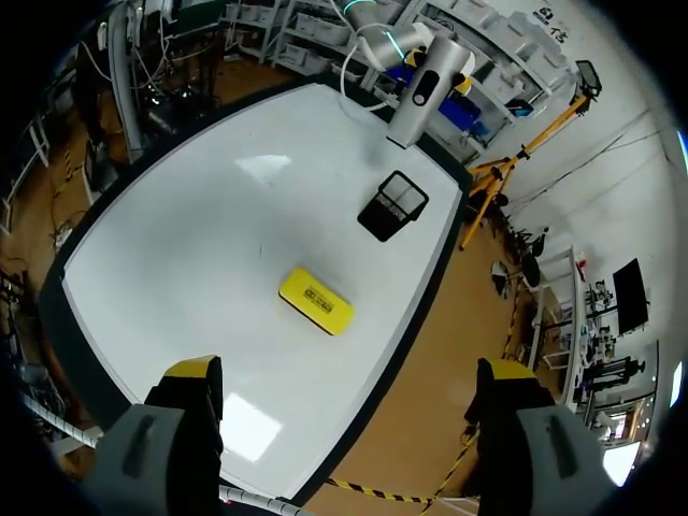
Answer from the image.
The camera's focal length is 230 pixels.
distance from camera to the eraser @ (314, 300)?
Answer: 0.314 m
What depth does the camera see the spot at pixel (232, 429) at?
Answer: 0.225 m
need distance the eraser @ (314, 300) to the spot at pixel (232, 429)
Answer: 0.235 m
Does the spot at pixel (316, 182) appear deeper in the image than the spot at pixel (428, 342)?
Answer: No
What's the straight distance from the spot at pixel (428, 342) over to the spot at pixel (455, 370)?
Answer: 0.330 m
